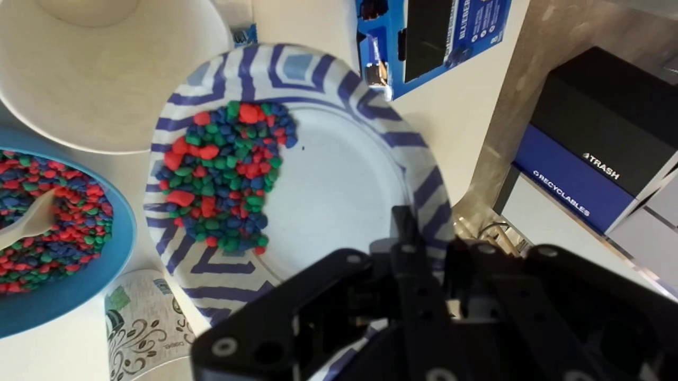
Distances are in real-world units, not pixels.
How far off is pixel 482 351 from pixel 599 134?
2449 mm

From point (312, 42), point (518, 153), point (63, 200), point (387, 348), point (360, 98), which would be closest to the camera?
point (387, 348)

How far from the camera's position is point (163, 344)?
352 mm

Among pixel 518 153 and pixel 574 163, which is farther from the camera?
pixel 518 153

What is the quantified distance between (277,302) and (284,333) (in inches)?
0.45

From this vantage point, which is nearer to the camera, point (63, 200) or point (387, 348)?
point (387, 348)

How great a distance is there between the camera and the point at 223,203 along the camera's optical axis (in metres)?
0.206

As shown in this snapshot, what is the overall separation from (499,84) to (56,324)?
596 millimetres

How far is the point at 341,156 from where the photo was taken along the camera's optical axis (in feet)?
0.639

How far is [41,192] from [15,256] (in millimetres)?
58

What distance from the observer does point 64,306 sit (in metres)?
0.300

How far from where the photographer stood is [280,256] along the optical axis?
0.221m

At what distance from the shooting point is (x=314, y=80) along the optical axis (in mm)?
151

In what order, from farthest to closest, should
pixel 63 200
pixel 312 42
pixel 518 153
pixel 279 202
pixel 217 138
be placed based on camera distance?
pixel 518 153, pixel 312 42, pixel 63 200, pixel 279 202, pixel 217 138

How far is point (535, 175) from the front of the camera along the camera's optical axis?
2.646 m

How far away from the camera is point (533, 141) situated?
2525mm

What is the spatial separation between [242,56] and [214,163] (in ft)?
0.198

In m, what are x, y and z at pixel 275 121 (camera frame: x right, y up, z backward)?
(-0.033, 0.035, -0.192)

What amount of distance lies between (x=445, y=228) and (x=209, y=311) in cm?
12.9

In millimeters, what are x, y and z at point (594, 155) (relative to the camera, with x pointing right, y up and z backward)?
(1415, 203, -2186)

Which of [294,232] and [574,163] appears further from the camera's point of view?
[574,163]

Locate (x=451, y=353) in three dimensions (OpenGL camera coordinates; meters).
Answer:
(0.021, -0.031, -0.076)

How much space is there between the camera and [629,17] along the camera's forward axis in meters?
2.267
